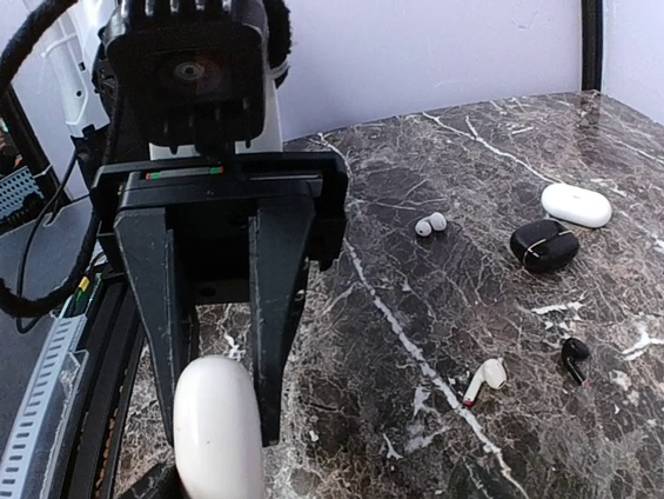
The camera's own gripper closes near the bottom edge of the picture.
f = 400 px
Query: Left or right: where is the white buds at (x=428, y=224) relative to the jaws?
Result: Right
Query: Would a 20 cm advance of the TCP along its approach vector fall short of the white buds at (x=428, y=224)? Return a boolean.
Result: True
